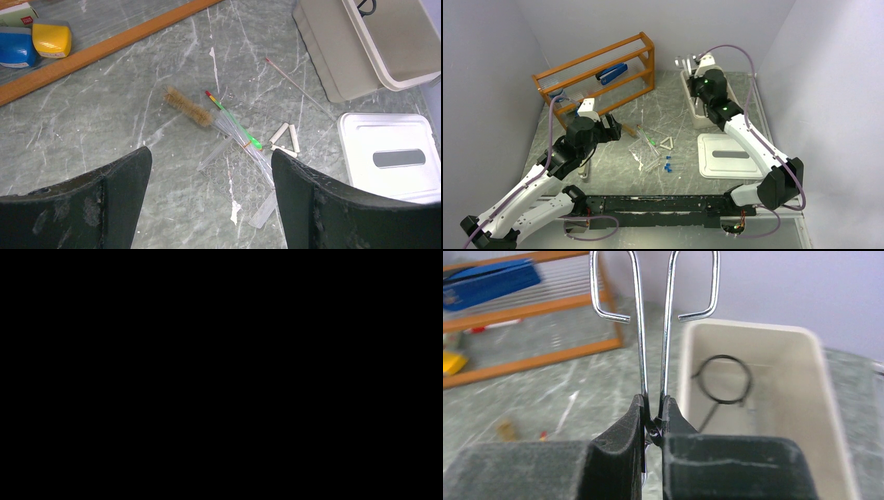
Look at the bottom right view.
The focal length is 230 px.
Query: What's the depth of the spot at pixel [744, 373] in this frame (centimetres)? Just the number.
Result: 48.7
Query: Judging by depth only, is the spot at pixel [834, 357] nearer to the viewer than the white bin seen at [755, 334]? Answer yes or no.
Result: no
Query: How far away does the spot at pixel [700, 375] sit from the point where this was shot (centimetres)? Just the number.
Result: 48.1
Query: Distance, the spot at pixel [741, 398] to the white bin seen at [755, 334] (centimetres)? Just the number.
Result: 14.0
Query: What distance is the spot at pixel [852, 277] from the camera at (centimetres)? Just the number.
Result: 37.7
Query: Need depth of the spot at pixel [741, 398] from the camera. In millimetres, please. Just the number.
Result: 453
